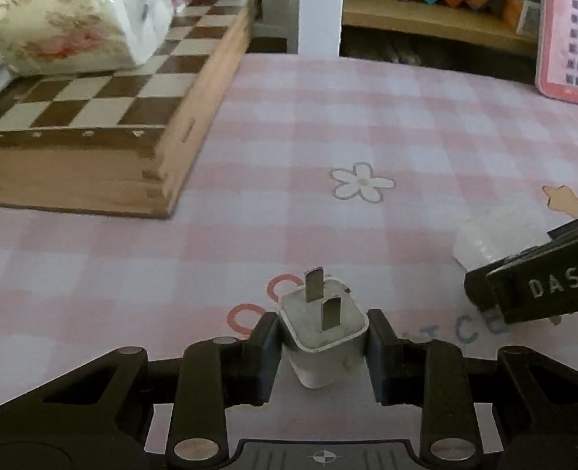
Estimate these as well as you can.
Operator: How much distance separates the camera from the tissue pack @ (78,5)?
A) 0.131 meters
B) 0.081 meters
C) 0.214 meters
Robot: C
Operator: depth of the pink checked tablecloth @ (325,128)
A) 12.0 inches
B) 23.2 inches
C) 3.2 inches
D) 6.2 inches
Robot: A
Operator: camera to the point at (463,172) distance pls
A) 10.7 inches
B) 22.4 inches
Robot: A
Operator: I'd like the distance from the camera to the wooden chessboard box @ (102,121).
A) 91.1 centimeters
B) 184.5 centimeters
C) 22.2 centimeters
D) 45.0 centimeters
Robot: C
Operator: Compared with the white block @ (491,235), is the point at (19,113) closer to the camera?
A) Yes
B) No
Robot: B
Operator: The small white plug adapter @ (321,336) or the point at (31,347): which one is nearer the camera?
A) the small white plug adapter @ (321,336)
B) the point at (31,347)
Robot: A
